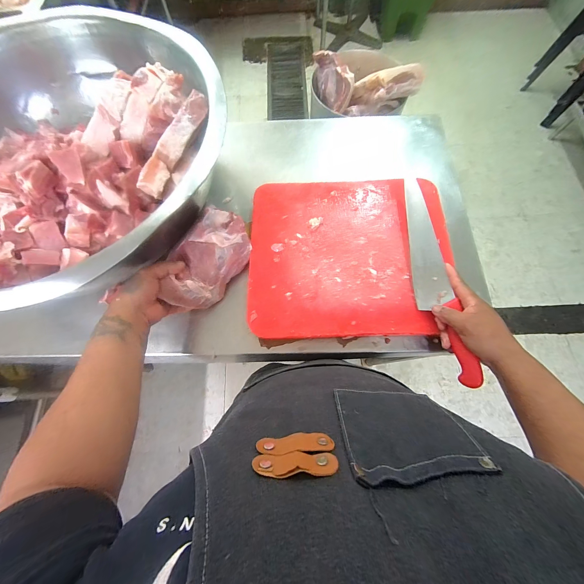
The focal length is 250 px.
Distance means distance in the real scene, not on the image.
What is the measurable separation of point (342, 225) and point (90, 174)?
456mm

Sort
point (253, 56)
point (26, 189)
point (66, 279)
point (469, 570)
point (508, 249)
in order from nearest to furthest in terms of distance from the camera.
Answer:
point (469, 570), point (66, 279), point (26, 189), point (508, 249), point (253, 56)

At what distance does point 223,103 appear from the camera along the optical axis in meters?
0.456

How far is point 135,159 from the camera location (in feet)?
1.510

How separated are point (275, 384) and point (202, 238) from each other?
0.281 metres

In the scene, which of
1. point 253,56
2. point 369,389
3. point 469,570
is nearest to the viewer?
point 469,570

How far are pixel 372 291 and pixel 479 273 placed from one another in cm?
22.4

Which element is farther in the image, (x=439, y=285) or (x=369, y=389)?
(x=439, y=285)

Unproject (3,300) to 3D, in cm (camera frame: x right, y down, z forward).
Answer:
(-39.0, 1.1, 34.4)

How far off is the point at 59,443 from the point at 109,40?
80.3 cm

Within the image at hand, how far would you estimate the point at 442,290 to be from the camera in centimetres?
43.7

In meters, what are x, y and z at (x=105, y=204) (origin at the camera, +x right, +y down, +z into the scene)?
(-0.331, -0.155, 0.451)

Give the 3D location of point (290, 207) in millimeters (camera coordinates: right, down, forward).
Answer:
(-3, -180, 543)

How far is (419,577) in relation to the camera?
0.445 ft

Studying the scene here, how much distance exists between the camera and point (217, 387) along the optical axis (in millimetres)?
1332

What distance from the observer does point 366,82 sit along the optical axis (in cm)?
122.6

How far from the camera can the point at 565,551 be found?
140 millimetres

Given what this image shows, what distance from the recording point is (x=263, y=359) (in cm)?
50.9

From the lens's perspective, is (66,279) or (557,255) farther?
(557,255)

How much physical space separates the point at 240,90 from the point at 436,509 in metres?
2.673

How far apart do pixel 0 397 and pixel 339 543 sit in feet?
3.400

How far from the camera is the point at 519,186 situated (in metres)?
1.659

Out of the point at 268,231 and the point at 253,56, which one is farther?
the point at 253,56
